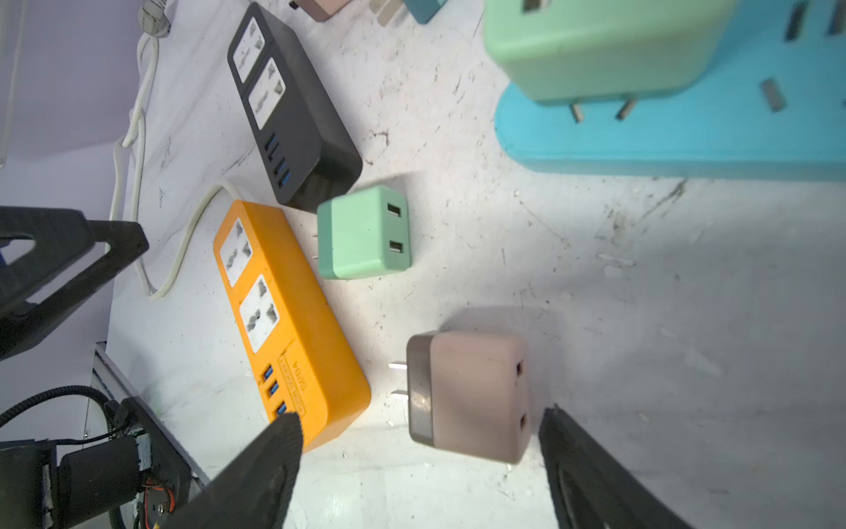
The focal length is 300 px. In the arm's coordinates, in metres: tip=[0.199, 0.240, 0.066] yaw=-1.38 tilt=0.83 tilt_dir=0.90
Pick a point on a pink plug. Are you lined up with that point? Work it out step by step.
Pink plug: pixel (471, 394)
Where the gripper would land, going straight down: (450, 403)
Gap right in the picture ≈ 0.008 m
Gap up in the picture ≈ 0.004 m
Picture right, in the arm's axes = (cos(yaw), sin(yaw)) = (cos(-1.38), sin(-1.38)) = (0.190, -0.982)
Picture up, in the arm's axes = (-sin(yaw), cos(yaw)) = (0.982, 0.190)
Move = gap right × picture right + gap up × picture up = 0.008 × (0.190, -0.982) + 0.004 × (0.982, 0.190) = (0.005, -0.007) m
Goal = tip + move = (0.199, 0.240) + (0.005, -0.007) = (0.204, 0.233) m
Length of the move = √(0.005² + (-0.007)²) = 0.009 m
Lined up (within 0.02 m)? 0.009 < 0.02, so yes
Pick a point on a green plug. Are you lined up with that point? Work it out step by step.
Green plug: pixel (364, 231)
Where the gripper would land, going straight down: (450, 403)
Gap right in the picture ≈ -0.046 m
Gap up in the picture ≈ 0.068 m
Picture right, in the arm's axes = (cos(yaw), sin(yaw)) = (cos(-1.38), sin(-1.38)) = (0.190, -0.982)
Picture up, in the arm's axes = (-sin(yaw), cos(yaw)) = (0.982, 0.190)
Move = gap right × picture right + gap up × picture up = -0.046 × (0.190, -0.982) + 0.068 × (0.982, 0.190) = (0.058, 0.058) m
Goal = tip + move = (0.199, 0.240) + (0.058, 0.058) = (0.257, 0.298) m
Length of the move = √(0.058² + 0.058²) = 0.082 m
Lined up (within 0.02 m)? 0.082 ≥ 0.02, so no
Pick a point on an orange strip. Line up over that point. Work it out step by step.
Orange strip: pixel (283, 312)
Where the gripper would land, going straight down: (450, 403)
Gap right in the picture ≈ -0.104 m
Gap up in the picture ≈ 0.030 m
Picture right, in the arm's axes = (cos(yaw), sin(yaw)) = (cos(-1.38), sin(-1.38)) = (0.190, -0.982)
Picture up, in the arm's axes = (-sin(yaw), cos(yaw)) = (0.982, 0.190)
Move = gap right × picture right + gap up × picture up = -0.104 × (0.190, -0.982) + 0.030 × (0.982, 0.190) = (0.010, 0.108) m
Goal = tip + move = (0.199, 0.240) + (0.010, 0.108) = (0.209, 0.348) m
Length of the move = √(0.010² + 0.108²) = 0.108 m
Lined up to begin with (within 0.02 m)? 0.108 ≥ 0.02, so no
